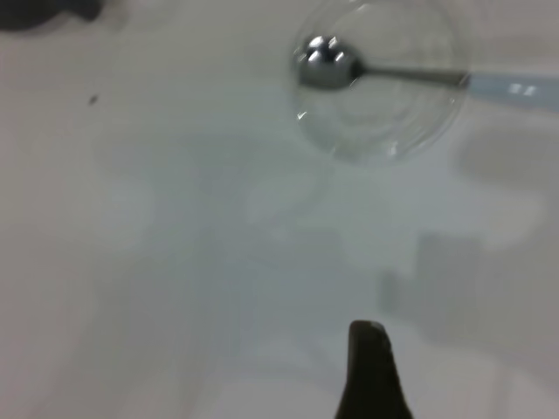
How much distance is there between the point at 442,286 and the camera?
0.277 m

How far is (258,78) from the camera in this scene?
0.299 m

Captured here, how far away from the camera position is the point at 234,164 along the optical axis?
30.5cm

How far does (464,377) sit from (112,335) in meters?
0.207

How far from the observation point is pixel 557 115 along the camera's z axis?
25.7 cm

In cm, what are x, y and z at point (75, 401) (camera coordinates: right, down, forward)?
(-12.8, 12.1, 34.4)

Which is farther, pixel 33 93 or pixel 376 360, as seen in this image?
pixel 33 93

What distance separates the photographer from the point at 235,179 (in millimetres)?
306

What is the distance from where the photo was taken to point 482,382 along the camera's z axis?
0.898ft

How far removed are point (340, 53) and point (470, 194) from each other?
0.329ft

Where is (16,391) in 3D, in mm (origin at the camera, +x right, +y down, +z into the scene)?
(-172, 118, 356)

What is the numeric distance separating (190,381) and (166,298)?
0.170ft

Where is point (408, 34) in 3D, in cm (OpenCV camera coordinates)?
(6.9, -9.3, 27.6)

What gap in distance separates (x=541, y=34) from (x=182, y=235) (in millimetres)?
217

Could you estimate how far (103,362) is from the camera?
33.7 cm

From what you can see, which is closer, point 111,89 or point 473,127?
point 473,127

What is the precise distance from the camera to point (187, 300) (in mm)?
318

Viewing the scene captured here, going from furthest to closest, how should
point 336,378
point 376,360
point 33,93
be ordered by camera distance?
point 33,93 → point 336,378 → point 376,360

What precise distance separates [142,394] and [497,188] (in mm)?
237

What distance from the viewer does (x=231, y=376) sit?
31.3 centimetres

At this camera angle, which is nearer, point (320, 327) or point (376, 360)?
point (376, 360)

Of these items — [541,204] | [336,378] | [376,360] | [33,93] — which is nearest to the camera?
[376,360]

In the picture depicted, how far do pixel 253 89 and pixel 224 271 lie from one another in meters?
0.106
